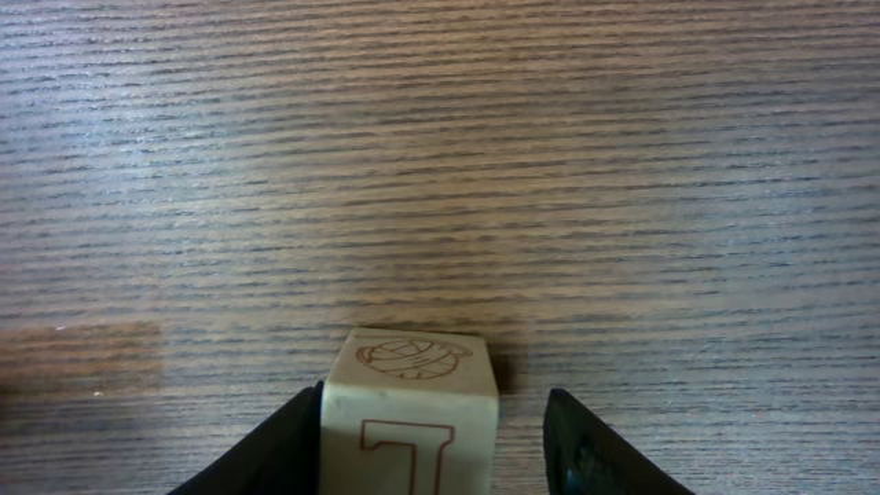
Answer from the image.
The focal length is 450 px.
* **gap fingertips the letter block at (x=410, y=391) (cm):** 2.0
